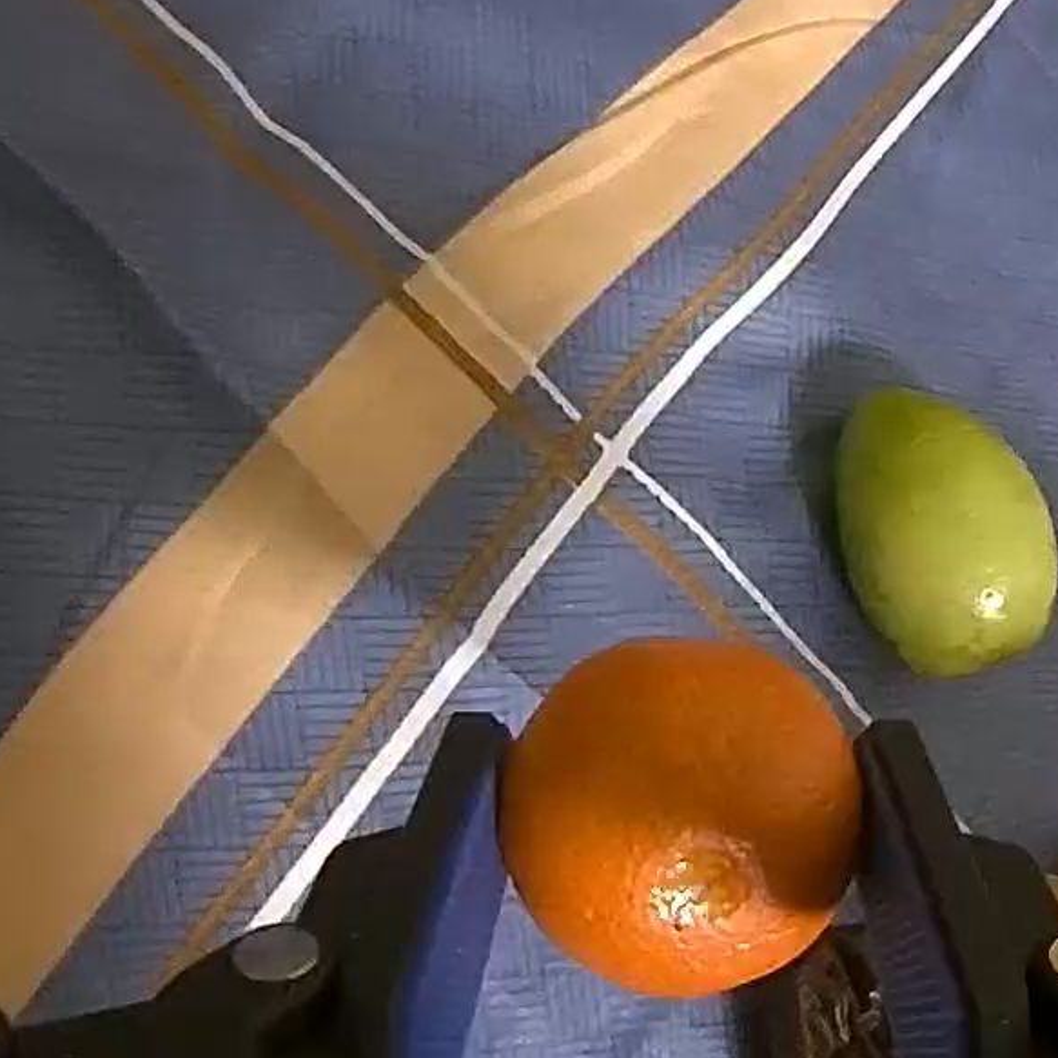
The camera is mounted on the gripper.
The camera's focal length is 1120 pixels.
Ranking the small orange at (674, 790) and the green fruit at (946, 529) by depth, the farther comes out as the green fruit.
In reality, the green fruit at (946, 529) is 3.6 centimeters wide.
